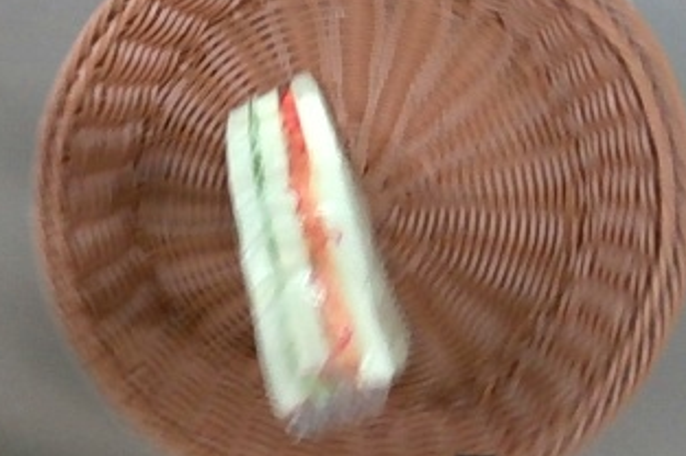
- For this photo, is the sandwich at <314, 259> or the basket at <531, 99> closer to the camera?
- Should be the sandwich.
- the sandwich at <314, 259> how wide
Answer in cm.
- Something like 5 centimeters.
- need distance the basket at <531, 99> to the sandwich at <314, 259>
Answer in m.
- That's roughly 0.14 meters.
